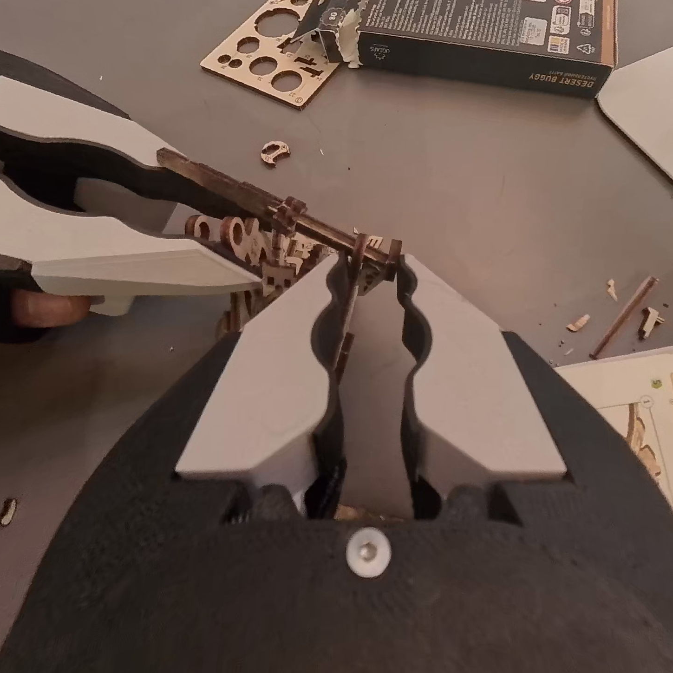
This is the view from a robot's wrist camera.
Operator: delta depth point x=602, y=311 vs point x=513, y=429?
Robot: Along the optical axis, point x=602, y=311 is offset behind point x=513, y=429 by 10.4 centimeters.
Operator: Please determine how far apart point x=431, y=490 and point x=547, y=225 are.
Robot: A straight line from point x=431, y=490 to point x=547, y=225 would be 14.9 centimeters long.
Operator: How far off is point x=127, y=231 from whoever took this picture?
Robot: In camera coordinates, point x=127, y=231 has a depth of 12.5 centimeters.
Operator: Estimate, in the real 3D scene, the distance from point x=645, y=533 to point x=602, y=311.
Robot: The estimated distance from point x=602, y=311 to point x=645, y=533 is 15.3 centimeters.
Operator: Please compute the straight-line distance between point x=643, y=7 and point x=513, y=429.
Robot: The segment joining point x=643, y=7 and point x=513, y=429 has a length of 35.7 centimeters.
